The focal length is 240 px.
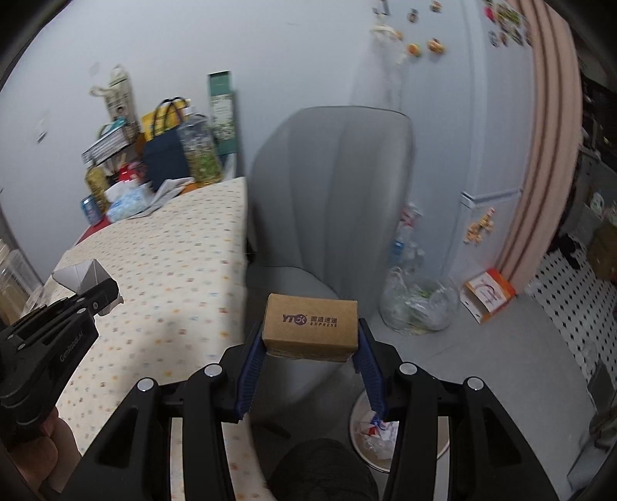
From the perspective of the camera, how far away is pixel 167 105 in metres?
0.560

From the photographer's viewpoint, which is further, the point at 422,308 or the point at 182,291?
the point at 422,308

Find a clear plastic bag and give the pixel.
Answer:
[420, 301]

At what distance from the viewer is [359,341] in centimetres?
10.3

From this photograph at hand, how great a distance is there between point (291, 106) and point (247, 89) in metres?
0.204

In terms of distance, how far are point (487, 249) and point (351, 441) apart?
1.007 metres

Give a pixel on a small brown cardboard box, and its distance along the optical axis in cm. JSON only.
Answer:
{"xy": [310, 326], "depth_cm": 10.8}

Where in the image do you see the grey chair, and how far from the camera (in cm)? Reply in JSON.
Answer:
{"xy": [331, 185], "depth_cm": 52.9}

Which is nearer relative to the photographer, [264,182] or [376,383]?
[376,383]

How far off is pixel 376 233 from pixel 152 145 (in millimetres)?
683

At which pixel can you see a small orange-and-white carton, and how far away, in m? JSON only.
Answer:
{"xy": [490, 295], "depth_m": 0.893}

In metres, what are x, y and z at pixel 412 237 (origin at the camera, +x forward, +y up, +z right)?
(1.040, 0.127, 0.490)

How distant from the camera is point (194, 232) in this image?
0.396 metres

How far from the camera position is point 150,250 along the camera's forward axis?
0.375m

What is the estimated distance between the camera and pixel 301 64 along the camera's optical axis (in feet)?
2.365

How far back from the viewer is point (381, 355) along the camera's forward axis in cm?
8.5

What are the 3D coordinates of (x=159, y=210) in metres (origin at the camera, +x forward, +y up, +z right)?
(0.504, 0.135, -0.375)

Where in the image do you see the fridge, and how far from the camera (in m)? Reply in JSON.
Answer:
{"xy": [481, 115], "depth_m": 0.466}

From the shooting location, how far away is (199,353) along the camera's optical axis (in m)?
0.214

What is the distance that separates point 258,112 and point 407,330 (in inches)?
44.45

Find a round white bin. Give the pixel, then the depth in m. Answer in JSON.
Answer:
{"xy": [376, 439], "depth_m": 0.528}

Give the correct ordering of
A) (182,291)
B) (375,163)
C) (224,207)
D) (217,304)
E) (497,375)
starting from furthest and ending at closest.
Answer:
(497,375) → (224,207) → (375,163) → (182,291) → (217,304)

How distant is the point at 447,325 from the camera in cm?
84.5
